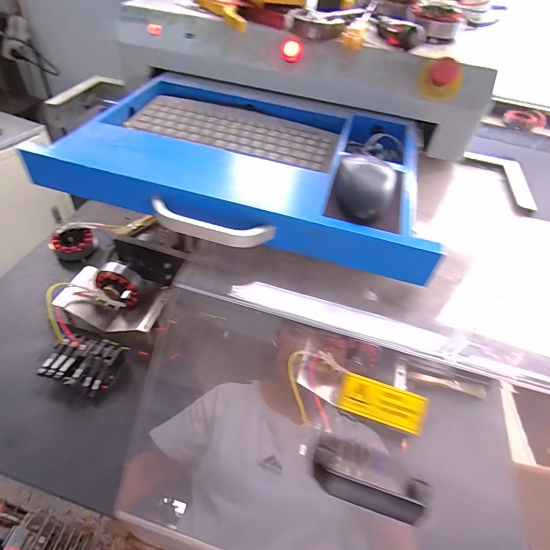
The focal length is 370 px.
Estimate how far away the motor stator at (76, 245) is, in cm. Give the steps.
Edges: (48, 243), (98, 243)
Actual size ≈ 11.1 cm
Apparent size = 98 - 48 = 50 px
Depth = focal length × actual size / apparent size = 370 × 11.1 / 50 = 82.1 cm
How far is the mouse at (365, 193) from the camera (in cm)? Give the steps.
Edges: (364, 154), (364, 224)
Actual size ≈ 7.6 cm
Apparent size = 224 - 154 = 70 px
Depth = focal length × actual size / apparent size = 370 × 7.6 / 70 = 40.2 cm
